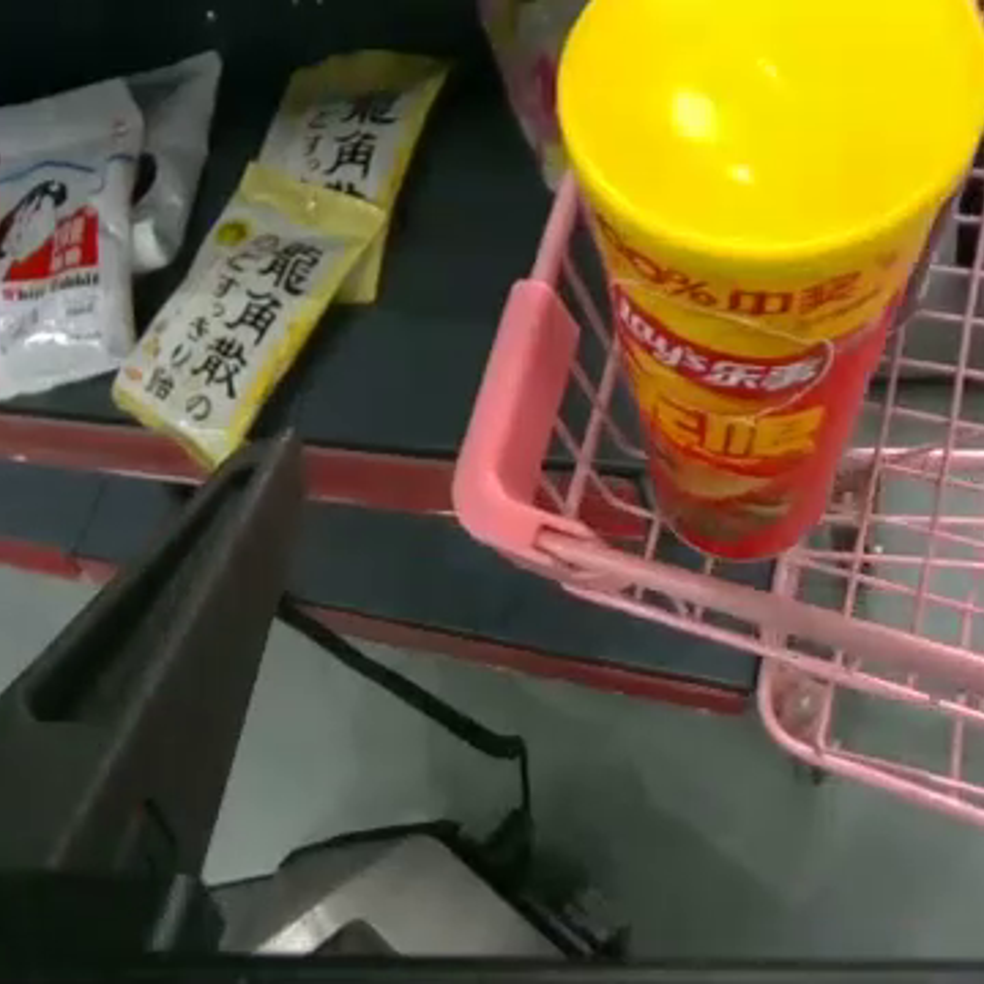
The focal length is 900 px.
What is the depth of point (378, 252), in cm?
55.9
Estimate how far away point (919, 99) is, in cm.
13.3
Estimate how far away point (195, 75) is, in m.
0.654
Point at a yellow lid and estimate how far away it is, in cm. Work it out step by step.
Position in the image: (772, 118)
Edges: (564, 129), (982, 129)
Size in pixels = 982 - 564 = 418 px
Physical size ≈ 6.3 cm
Distance from the camera = focal length * physical size / size in pixels = 900 * 6.3 / 418 = 13.6 cm
